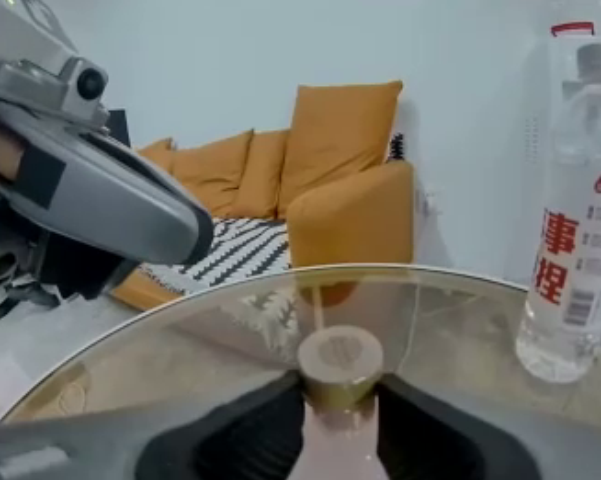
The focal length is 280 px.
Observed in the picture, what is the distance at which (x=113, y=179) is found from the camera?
0.098m

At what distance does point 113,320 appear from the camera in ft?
3.956

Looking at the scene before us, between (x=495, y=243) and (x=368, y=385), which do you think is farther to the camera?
(x=495, y=243)

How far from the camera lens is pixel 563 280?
0.131 metres

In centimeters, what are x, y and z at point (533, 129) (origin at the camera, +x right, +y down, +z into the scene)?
(60.7, -29.3, 55.1)

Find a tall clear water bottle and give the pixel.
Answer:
(576, 234)

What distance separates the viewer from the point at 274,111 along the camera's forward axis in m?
1.177

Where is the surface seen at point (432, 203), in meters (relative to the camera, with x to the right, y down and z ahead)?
(0.497, -0.139, 0.967)

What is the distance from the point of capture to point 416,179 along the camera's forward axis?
97.0 centimetres

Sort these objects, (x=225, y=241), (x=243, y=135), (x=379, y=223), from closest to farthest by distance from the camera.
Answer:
(x=379, y=223) < (x=225, y=241) < (x=243, y=135)

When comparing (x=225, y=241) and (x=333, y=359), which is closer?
(x=333, y=359)

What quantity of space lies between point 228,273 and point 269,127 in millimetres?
815

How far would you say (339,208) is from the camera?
0.457 meters

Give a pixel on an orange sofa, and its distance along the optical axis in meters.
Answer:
(329,188), 0.519 meters

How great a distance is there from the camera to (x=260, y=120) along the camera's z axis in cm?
123.0

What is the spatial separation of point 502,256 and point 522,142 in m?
0.430

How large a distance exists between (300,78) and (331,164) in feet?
1.566

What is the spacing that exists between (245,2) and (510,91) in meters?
1.190

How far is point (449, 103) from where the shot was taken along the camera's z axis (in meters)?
0.819
